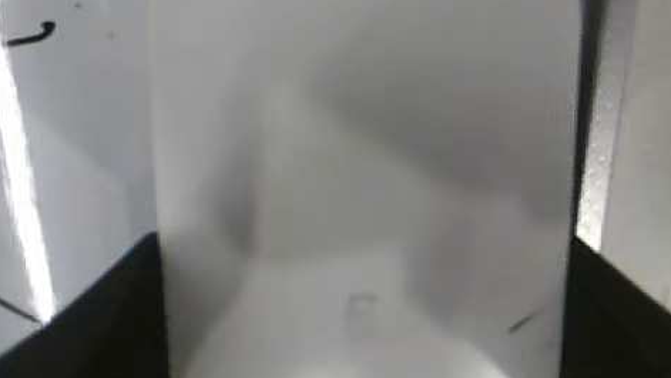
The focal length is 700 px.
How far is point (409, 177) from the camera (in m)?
0.101
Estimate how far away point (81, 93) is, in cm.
13.6
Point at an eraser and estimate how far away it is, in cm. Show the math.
Location: (362, 198)
Opposite edges: (158, 203), (569, 203)
Size in pixels = 569 - 158 = 411 px
Real size ≈ 6.0 cm
Depth = focal length * real size / size in pixels = 700 * 6.0 / 411 = 10.2 cm
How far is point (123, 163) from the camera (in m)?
0.141
